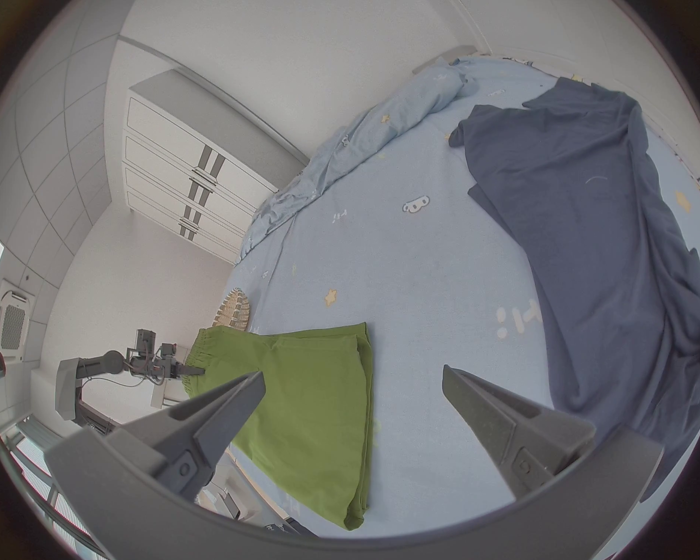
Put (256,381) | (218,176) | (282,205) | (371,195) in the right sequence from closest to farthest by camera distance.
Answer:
(256,381)
(371,195)
(282,205)
(218,176)

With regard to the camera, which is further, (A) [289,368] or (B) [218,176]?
(B) [218,176]

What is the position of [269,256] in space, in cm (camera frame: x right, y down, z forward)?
(-34.7, -10.1, 78.9)

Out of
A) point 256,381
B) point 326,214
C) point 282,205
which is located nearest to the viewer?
point 256,381

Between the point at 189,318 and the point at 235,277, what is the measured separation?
77.76 inches

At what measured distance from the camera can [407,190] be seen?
1.195ft

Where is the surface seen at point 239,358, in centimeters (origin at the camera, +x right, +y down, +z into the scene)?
(-26.5, 19.0, 40.5)

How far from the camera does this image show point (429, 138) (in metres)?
0.389

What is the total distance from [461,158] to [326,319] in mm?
401

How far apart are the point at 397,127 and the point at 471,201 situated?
1.350 feet

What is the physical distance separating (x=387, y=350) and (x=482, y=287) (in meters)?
0.142

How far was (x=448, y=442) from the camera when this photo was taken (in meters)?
0.147

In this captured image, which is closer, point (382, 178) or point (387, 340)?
point (387, 340)

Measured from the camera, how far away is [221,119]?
103.6cm

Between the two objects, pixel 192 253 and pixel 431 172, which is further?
pixel 192 253

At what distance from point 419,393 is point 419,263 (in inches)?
6.79

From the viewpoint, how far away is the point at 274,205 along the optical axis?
931mm

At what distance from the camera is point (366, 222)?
40.7 centimetres

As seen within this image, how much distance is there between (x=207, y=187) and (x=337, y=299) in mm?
1741

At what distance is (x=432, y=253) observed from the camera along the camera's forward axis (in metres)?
0.265

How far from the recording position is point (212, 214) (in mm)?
1601

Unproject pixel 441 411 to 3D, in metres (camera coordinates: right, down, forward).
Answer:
(0.096, 0.138, 0.168)

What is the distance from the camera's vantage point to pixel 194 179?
1.234 meters
